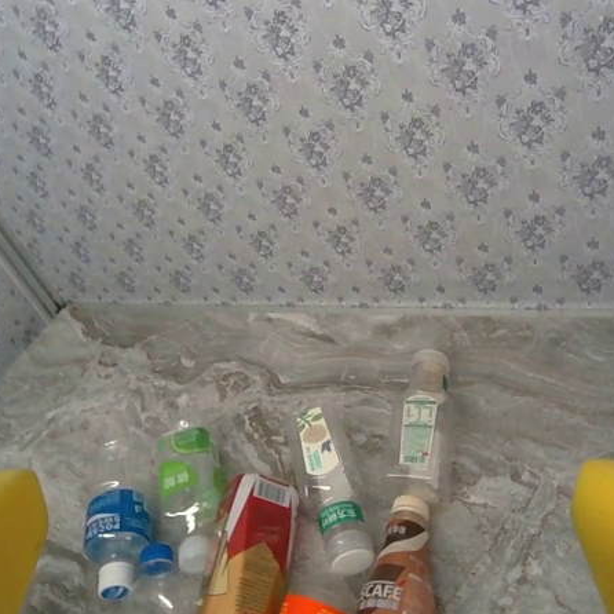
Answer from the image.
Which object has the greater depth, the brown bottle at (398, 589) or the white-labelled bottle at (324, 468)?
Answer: white-labelled bottle
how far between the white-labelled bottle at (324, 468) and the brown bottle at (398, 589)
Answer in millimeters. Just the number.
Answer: 123
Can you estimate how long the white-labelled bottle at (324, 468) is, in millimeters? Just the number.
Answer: 157
